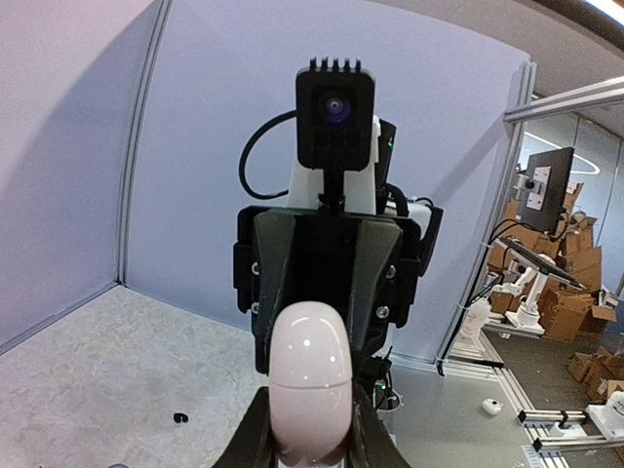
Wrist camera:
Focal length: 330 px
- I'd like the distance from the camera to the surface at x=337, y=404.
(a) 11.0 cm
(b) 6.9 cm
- (b) 6.9 cm
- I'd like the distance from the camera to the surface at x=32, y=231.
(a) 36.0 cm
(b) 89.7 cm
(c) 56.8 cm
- (c) 56.8 cm
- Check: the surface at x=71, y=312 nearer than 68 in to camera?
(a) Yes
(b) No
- (a) Yes
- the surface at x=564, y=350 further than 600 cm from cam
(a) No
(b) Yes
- (a) No
